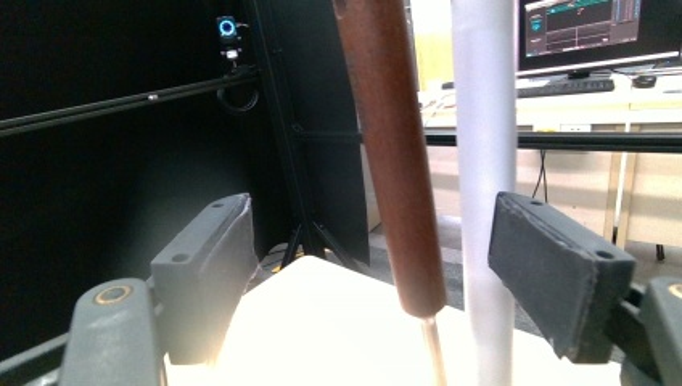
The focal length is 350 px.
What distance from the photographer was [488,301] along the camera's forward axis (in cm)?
14.3

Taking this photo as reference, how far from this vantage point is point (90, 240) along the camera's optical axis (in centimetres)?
108.8

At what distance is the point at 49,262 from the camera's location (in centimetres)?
101.1

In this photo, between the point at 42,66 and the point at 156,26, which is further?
the point at 156,26

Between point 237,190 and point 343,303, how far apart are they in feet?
3.366

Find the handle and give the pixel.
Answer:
(393, 151)

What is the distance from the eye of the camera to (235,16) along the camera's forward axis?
1.385m

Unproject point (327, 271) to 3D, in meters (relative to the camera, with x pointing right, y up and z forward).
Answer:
(-0.026, -0.154, 0.686)

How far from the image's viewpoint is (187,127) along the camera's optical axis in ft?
4.244

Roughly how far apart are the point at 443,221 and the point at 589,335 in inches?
80.30

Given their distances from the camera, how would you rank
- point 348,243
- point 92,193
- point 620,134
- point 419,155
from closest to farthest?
point 419,155
point 620,134
point 92,193
point 348,243

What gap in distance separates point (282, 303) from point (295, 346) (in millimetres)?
113

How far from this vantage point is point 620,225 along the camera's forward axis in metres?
1.247

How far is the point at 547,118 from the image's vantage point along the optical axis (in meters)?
1.195

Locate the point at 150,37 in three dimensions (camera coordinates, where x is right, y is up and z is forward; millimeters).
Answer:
(-637, 519, 1164)

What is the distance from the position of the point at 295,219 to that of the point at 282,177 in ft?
0.687

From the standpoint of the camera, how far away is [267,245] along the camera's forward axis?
165.5cm

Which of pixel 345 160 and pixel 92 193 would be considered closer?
pixel 92 193
